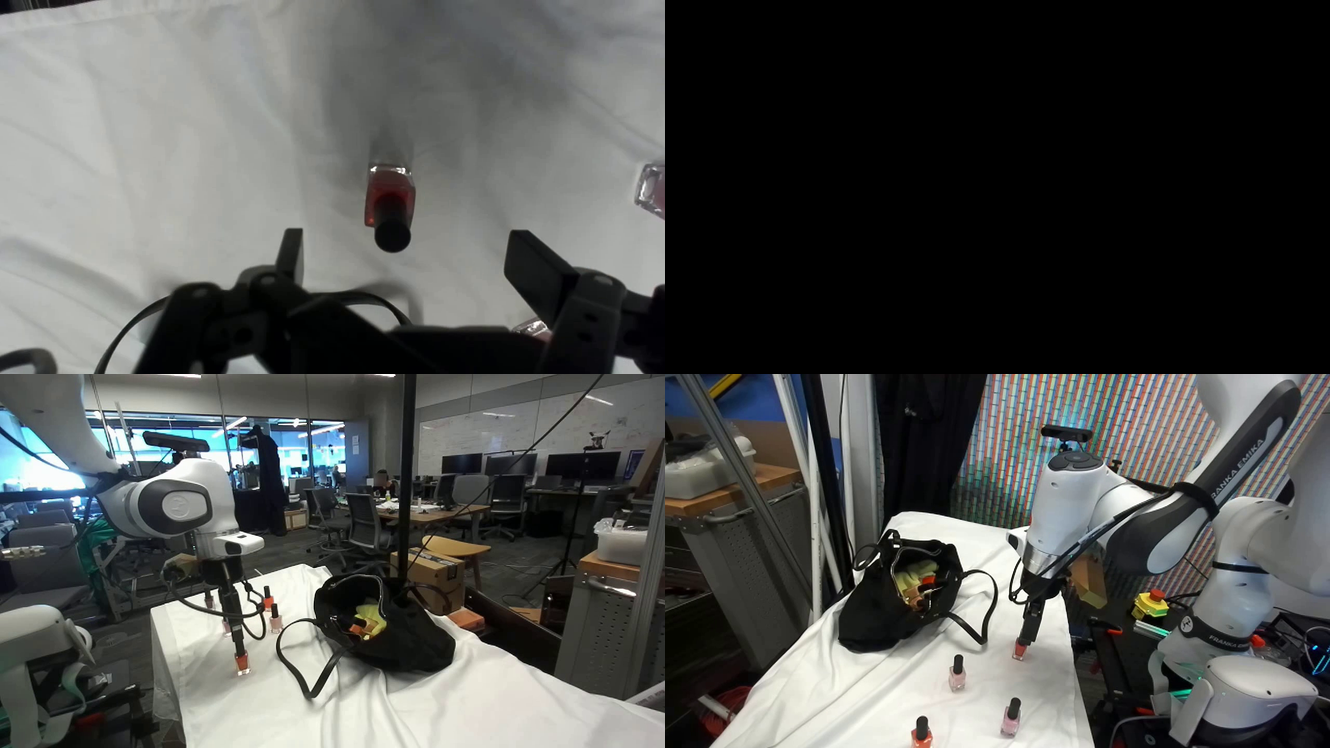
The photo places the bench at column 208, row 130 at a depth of 253 mm.
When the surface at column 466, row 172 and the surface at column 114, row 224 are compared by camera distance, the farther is the surface at column 114, row 224.
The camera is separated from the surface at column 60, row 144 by 268 mm.
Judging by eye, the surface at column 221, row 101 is 246 mm from the camera.
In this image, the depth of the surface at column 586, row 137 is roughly 230 mm.
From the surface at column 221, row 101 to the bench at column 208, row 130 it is 23 mm.
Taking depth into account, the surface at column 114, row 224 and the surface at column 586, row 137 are 326 mm apart.
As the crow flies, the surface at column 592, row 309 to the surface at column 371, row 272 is 187 mm.
